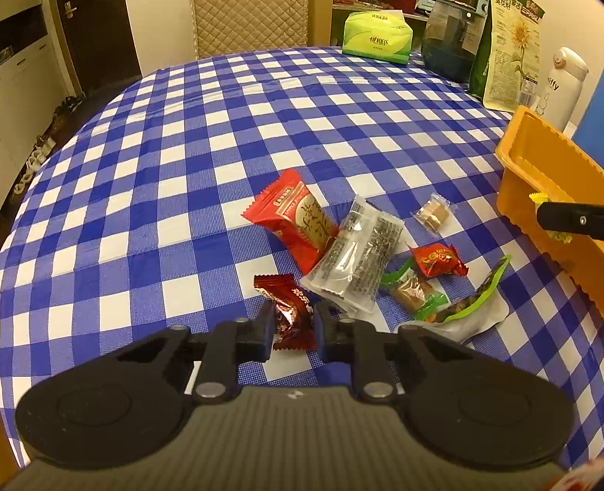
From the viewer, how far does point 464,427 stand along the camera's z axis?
4.3cm

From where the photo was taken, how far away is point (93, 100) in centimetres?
200.3

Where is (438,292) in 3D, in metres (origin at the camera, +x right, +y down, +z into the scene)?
(0.095, 0.033, 0.181)

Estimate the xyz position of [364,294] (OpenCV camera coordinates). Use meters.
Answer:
(0.039, 0.030, 0.173)

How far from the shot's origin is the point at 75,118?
1.818 metres

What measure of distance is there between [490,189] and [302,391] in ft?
0.989

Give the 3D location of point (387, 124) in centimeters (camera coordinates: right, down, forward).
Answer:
(10.5, -14.7, 31.7)

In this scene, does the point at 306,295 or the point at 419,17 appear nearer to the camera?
the point at 306,295

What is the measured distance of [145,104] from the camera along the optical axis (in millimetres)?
342

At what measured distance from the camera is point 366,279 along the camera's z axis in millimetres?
177

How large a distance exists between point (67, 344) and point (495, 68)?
2.231ft

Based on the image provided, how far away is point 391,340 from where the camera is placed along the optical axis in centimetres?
9.2

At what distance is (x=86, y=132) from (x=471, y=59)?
67.6cm

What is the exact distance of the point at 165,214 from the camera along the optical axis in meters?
0.222

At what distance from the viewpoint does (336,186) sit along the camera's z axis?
0.247 m

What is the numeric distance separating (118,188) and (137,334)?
0.518 ft

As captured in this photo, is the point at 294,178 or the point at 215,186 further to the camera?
the point at 215,186

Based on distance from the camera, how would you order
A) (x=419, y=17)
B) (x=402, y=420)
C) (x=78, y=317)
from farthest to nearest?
(x=419, y=17), (x=78, y=317), (x=402, y=420)

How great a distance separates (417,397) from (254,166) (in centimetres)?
24.2

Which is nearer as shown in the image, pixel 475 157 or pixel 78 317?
pixel 78 317

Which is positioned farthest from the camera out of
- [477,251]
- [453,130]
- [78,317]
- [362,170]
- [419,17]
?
[419,17]

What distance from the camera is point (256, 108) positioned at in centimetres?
32.6

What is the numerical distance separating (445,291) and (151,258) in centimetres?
22.4
